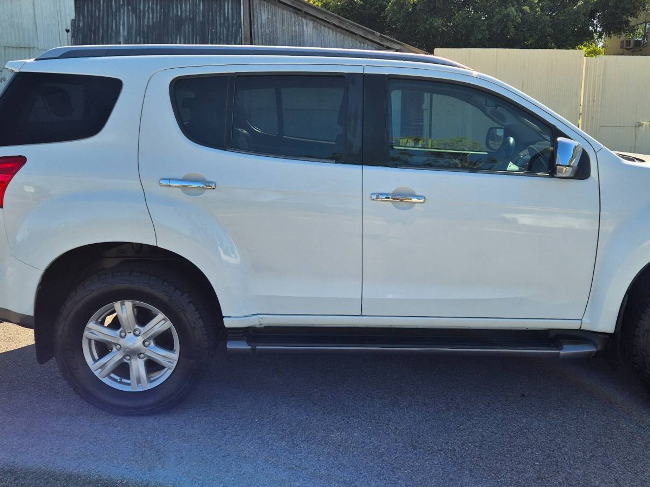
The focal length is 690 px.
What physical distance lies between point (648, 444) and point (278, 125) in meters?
2.63

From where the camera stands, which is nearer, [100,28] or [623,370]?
[623,370]

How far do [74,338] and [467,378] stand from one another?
239cm

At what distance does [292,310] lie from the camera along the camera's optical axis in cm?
388

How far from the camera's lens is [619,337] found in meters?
3.79

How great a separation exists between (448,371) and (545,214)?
1.43 metres

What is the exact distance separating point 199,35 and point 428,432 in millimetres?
13881

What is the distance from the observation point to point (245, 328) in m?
3.99

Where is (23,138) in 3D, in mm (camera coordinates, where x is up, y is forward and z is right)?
(576, 3969, -1644)

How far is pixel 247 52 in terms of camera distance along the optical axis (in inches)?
157

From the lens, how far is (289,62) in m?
3.89

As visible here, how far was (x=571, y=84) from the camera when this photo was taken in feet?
50.7

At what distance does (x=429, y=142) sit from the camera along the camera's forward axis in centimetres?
377

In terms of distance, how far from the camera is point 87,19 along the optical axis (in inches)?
650

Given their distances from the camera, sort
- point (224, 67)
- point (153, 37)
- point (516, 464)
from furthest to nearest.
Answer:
1. point (153, 37)
2. point (224, 67)
3. point (516, 464)

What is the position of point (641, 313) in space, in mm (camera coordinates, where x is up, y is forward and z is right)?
(-388, 3628, 1748)

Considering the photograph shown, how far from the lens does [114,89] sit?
3939 millimetres

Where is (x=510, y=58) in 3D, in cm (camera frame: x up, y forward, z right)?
(426, 1540, 425)

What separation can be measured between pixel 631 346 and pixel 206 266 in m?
2.40

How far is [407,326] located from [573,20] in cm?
2223

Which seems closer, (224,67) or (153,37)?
(224,67)

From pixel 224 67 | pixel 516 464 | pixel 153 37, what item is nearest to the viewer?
pixel 516 464

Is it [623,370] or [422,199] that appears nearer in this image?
[422,199]
